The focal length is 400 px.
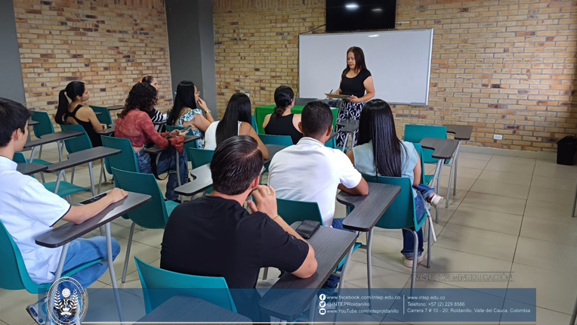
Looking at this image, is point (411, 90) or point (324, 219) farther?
point (411, 90)

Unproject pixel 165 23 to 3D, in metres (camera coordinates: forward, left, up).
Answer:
(8.37, 2.56, 2.89)

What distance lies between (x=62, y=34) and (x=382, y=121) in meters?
6.36

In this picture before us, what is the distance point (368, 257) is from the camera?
2248mm

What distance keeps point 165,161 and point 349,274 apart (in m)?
2.05

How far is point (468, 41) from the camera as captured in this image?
5.97 meters

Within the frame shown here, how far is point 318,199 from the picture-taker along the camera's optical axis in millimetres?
2053

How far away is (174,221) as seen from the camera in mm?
1306

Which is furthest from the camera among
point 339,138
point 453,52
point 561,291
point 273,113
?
point 453,52

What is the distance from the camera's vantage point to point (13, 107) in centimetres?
187

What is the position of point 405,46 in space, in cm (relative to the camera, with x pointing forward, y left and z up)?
(642, -186, 185)

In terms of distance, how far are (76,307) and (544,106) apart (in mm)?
6145

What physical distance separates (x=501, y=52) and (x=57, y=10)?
693 centimetres

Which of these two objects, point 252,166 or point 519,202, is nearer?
point 252,166

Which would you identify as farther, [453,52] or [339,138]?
[453,52]

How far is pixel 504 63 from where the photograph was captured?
581cm

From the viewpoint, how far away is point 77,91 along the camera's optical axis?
4341 millimetres

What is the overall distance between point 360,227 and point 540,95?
5.27 meters

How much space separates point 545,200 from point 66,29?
24.0ft

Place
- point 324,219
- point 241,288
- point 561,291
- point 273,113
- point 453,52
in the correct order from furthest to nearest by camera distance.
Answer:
point 453,52 > point 273,113 > point 561,291 > point 324,219 > point 241,288

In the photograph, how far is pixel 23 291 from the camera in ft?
8.44

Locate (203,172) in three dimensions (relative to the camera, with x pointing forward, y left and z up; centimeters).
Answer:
(269, 57, -7)

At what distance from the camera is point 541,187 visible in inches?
178
